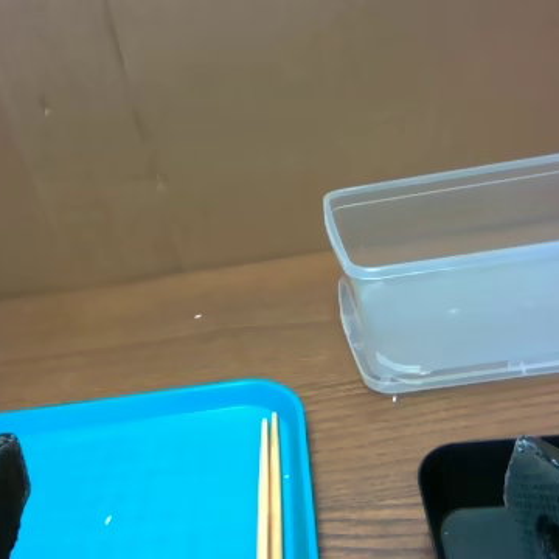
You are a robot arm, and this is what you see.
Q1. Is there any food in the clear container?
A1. No, none visible.

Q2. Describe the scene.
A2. A bright blue tray holding a pair of thin wooden sticks sits on a wood-grain table, with a clear plastic container at the right. A black container is partly visible at the lower right, and dark gripper fingers show at the lower edges. A plain brown surface stands behind the table.

Q3. In this wrist-cam shot, is the teal tray @ column 115, row 451 on the left or the right side of the fingers?
A3. Left.

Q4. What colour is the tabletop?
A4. Wood brown

